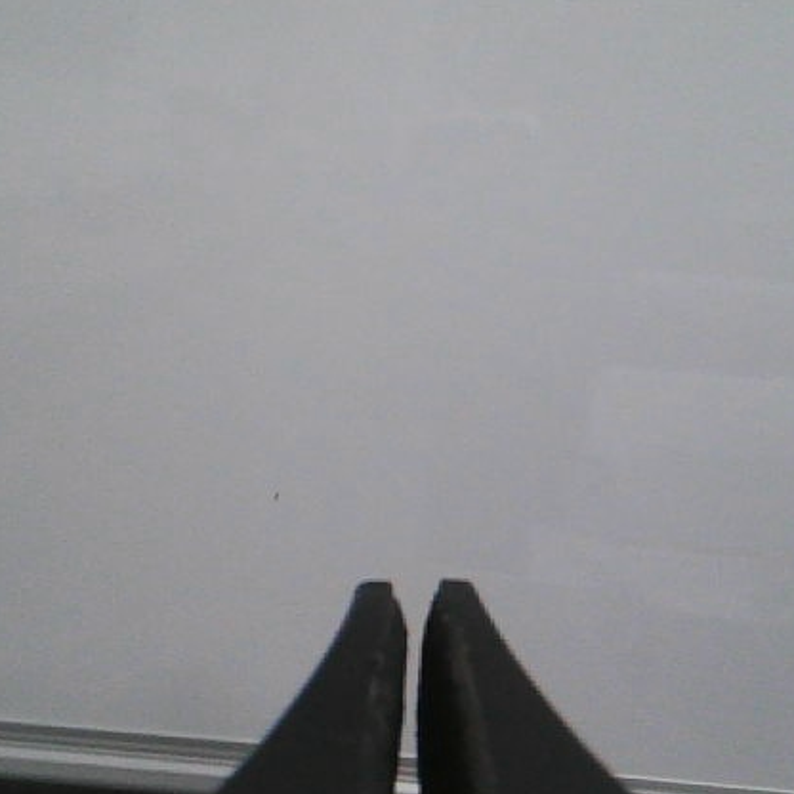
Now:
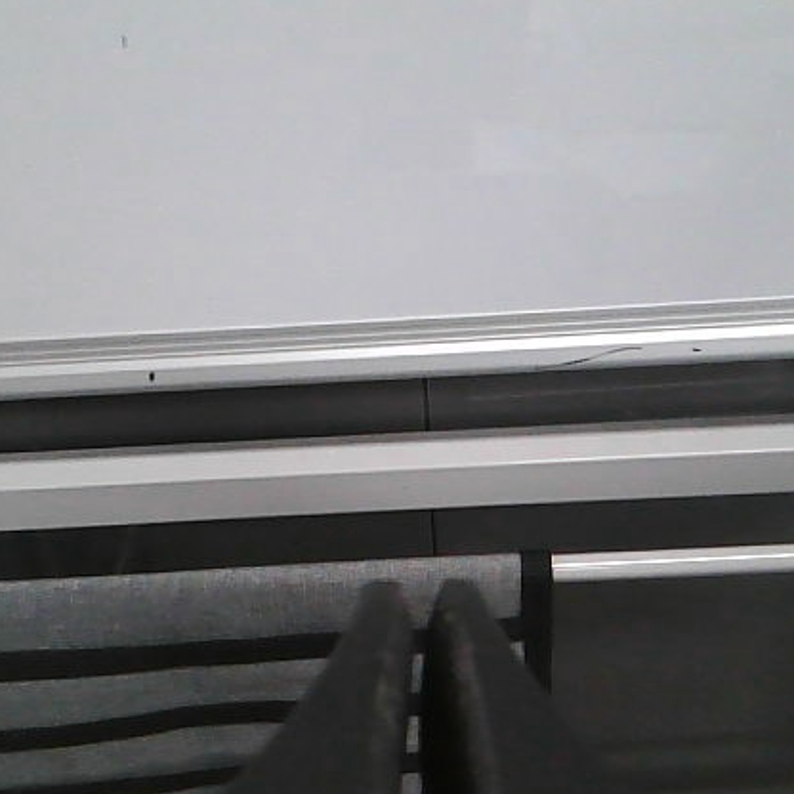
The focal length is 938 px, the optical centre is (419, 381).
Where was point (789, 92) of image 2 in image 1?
out of view
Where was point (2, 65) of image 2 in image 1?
[172, 500]
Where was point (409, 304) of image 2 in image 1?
hidden
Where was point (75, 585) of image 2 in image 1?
out of view
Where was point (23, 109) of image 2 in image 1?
[178, 535]
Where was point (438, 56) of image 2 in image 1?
[527, 541]
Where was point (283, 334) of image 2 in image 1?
hidden
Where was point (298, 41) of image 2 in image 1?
[414, 513]
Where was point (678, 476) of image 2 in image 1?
out of view
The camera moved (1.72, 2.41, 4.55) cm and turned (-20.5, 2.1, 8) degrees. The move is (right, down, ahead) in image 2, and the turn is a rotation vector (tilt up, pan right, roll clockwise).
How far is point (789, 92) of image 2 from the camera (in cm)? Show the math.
Match in image 1: out of view, so can't triangulate
Estimated depth ≈ 24.9 cm
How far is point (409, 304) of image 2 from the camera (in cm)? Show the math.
Match in image 1: hidden, so can't triangulate
Estimated depth ≈ 28.5 cm
